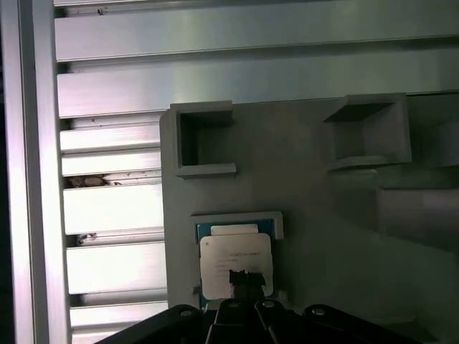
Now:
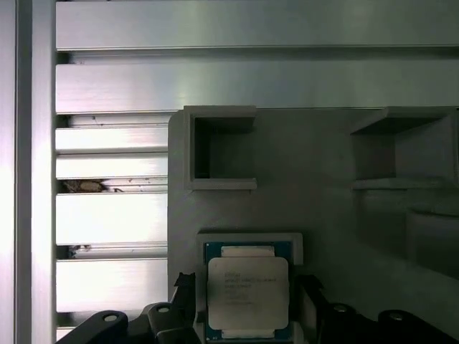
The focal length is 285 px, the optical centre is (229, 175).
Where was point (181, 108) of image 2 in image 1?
[169, 107]
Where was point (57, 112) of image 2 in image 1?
[61, 116]
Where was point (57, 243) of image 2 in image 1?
[67, 233]
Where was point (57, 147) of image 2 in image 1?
[62, 148]
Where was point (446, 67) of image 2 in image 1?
[406, 57]
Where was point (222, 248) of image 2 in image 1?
[212, 228]
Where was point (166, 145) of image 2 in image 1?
[158, 140]
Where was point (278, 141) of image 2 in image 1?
[258, 131]
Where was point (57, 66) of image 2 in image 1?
[58, 75]
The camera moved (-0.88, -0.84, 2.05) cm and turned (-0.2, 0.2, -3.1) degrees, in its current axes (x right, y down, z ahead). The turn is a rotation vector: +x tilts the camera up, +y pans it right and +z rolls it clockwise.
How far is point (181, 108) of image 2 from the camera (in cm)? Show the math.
Same point in image 1: (169, 107)
Lens distortion: small
With the camera's turn undone = (169, 107) rotated by (0.2, -0.2, 3.1) degrees = (172, 103)
Disparity in x = 172 - 181 = -9 px, too small to triangulate
Depth by eye ≈ 17.3 cm
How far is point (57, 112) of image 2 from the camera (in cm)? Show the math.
Same point in image 1: (61, 116)
Lens distortion: small
With the camera's turn undone = (61, 116) rotated by (0.2, -0.2, 3.1) degrees = (63, 106)
Disparity in x = 63 - 57 = 6 px, too small to triangulate
Depth by eye ≈ 17.2 cm
